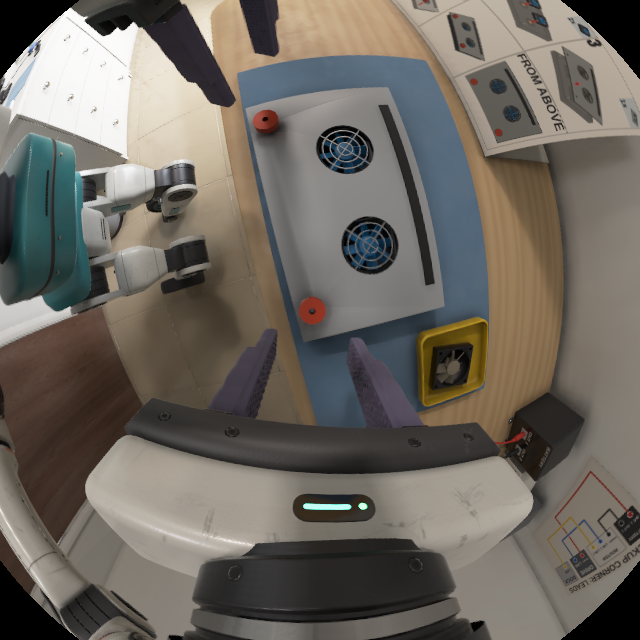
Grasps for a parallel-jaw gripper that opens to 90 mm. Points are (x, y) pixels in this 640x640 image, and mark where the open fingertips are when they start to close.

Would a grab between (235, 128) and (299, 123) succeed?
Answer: Yes

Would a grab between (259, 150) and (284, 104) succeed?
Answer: Yes

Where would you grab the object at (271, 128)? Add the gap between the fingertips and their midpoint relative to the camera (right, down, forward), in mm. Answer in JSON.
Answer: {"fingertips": [[245, 132], [288, 118]], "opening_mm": 48, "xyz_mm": [-56, -207, 193]}

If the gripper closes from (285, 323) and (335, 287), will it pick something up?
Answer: Yes

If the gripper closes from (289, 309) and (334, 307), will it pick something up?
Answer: Yes

